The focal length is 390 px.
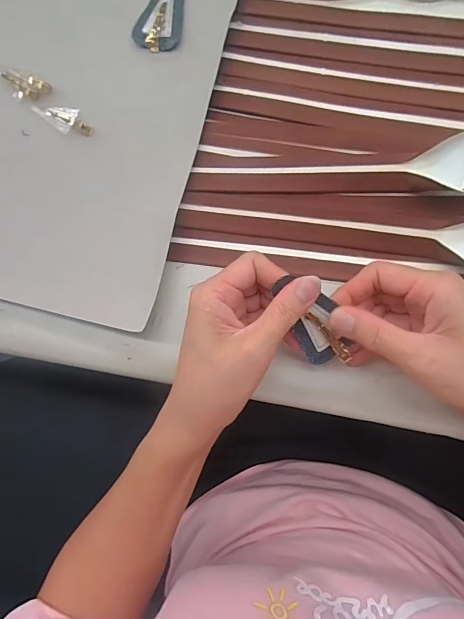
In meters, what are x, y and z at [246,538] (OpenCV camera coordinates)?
(0.014, 0.215, 0.371)

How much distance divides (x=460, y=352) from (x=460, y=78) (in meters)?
0.235

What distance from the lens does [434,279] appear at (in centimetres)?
22.7

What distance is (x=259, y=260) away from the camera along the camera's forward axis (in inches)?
10.10

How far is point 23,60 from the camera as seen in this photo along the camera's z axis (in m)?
0.348

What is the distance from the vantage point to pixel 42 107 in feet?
1.134

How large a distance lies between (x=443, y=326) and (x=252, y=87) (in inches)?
9.55

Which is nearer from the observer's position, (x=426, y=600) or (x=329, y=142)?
(x=426, y=600)

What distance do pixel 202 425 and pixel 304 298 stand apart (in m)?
0.100

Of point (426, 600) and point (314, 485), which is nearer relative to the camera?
point (426, 600)

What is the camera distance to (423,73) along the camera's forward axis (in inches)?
12.11

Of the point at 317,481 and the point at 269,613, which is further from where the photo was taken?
the point at 317,481

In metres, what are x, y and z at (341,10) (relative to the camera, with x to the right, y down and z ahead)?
(0.090, -0.246, 0.318)

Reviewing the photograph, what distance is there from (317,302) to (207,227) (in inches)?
4.43

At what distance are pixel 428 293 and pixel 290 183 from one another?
0.143 m

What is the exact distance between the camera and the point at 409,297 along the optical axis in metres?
0.237

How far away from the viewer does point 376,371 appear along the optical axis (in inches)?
11.38

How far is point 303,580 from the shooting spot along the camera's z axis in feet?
0.845

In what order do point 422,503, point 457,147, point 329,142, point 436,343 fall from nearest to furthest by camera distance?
point 436,343 < point 457,147 < point 329,142 < point 422,503

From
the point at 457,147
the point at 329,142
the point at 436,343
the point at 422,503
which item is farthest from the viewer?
the point at 422,503

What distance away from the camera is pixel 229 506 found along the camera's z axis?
0.403 m

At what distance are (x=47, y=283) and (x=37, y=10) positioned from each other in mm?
255

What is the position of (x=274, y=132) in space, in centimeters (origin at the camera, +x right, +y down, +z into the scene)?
(3.5, -14.4, 31.7)
